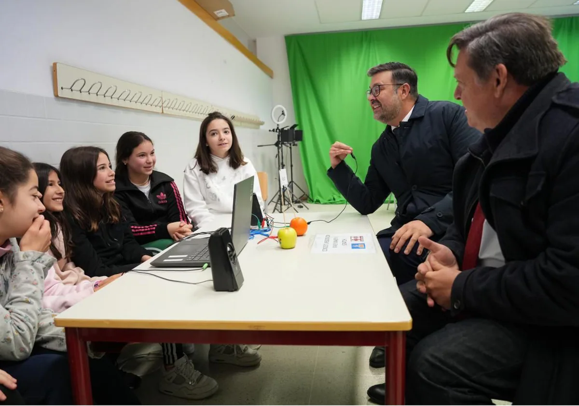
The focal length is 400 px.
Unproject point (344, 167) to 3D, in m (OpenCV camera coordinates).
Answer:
(0.28, -0.18, 2.04)

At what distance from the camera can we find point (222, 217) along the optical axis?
7.53 feet

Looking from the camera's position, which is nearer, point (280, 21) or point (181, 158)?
point (181, 158)

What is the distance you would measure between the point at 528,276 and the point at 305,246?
776 mm

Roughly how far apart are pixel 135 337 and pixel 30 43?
5.26ft

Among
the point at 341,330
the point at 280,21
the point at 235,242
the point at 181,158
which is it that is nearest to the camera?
the point at 341,330

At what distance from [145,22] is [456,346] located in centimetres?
282

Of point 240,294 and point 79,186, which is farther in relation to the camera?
point 79,186

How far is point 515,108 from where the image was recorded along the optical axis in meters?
0.95

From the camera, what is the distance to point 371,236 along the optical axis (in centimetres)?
158

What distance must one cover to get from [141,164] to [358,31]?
199 inches

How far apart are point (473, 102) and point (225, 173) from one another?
1.80m

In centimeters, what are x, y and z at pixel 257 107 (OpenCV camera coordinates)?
(-47, -142, 588)

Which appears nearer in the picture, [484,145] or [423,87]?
[484,145]

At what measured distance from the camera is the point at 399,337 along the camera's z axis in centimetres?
85

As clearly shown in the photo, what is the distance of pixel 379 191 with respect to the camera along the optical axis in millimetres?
2111

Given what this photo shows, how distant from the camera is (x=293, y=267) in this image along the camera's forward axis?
1.25 meters

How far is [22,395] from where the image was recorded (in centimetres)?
101

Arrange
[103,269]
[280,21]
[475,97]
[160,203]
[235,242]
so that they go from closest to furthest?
1. [475,97]
2. [235,242]
3. [103,269]
4. [160,203]
5. [280,21]

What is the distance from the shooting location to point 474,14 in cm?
576

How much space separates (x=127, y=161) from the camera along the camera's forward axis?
2379 mm

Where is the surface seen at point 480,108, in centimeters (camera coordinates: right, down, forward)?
(50, -25, 104)

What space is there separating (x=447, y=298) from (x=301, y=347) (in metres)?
1.18
